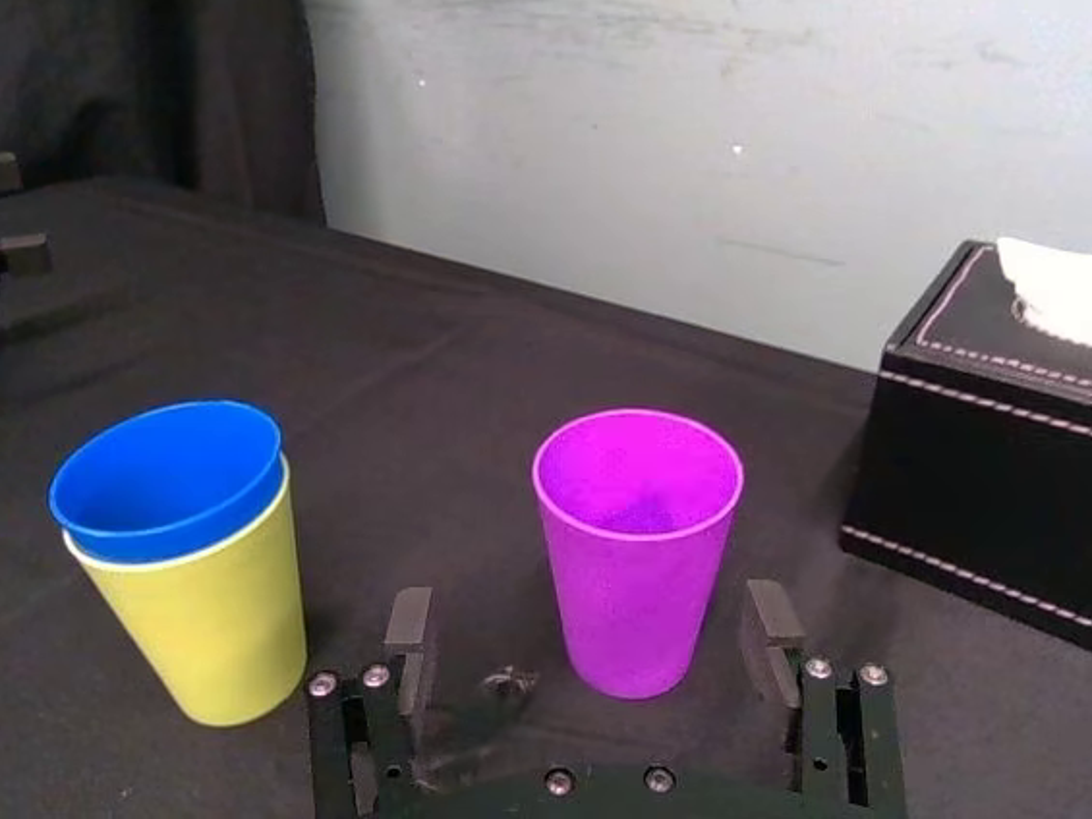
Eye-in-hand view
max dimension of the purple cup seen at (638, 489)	0.093 metres
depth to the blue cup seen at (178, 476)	0.254 metres
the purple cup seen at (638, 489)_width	0.054 metres
